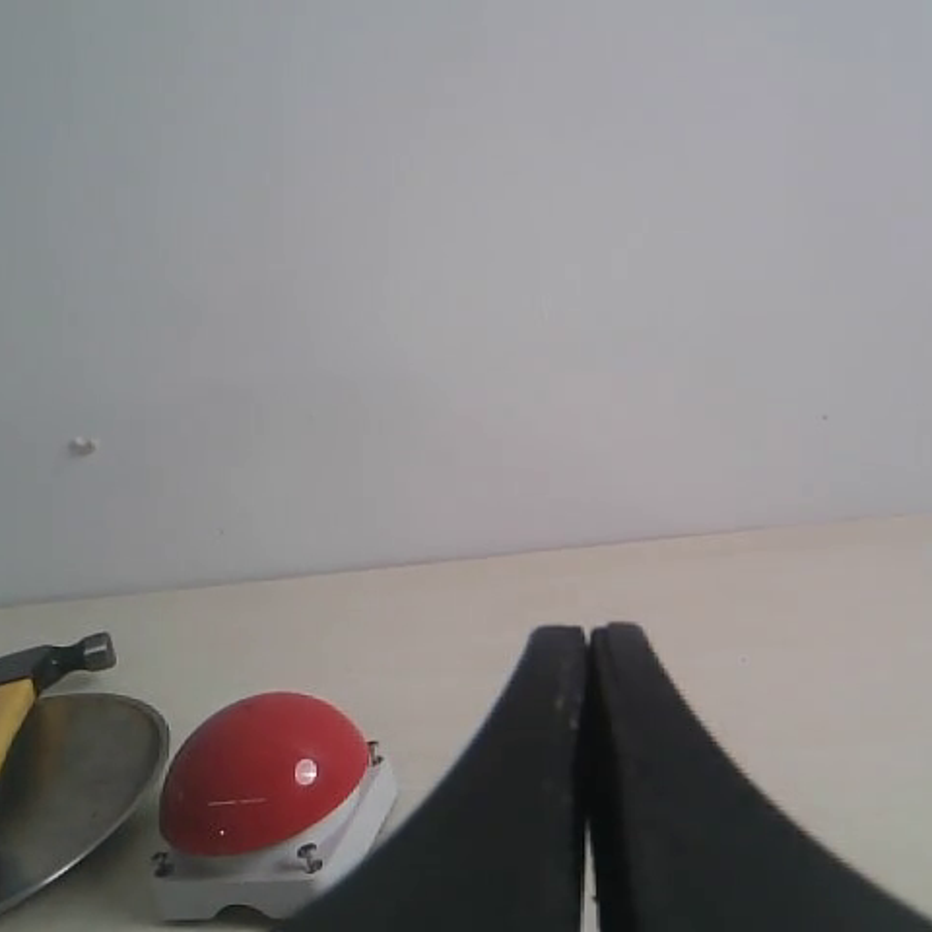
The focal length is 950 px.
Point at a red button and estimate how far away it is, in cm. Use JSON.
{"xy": [263, 773], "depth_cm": 39.9}
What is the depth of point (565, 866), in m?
0.069
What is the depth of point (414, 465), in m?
0.684
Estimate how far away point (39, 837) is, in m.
0.473
